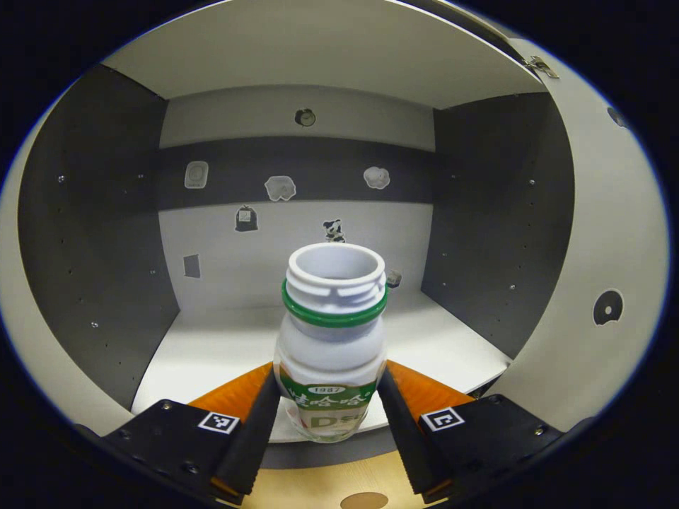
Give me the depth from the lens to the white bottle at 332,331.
7.8 centimetres
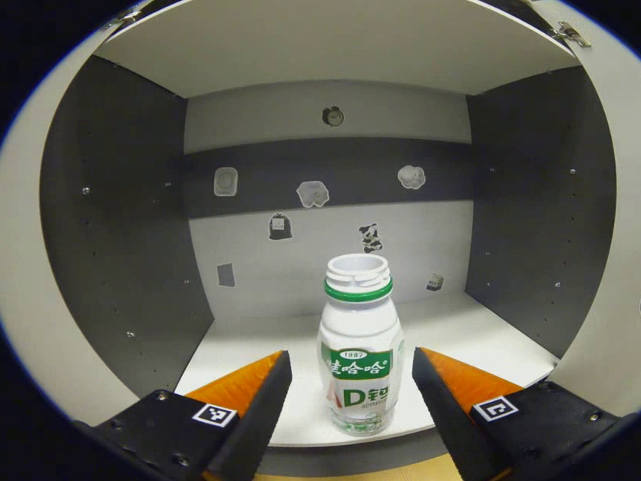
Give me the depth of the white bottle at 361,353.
12.0 centimetres
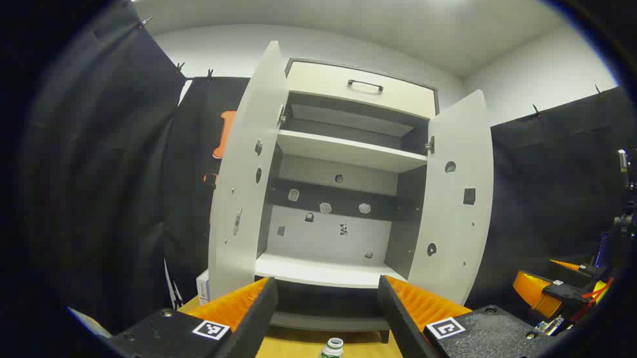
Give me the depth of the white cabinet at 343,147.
61.8 centimetres
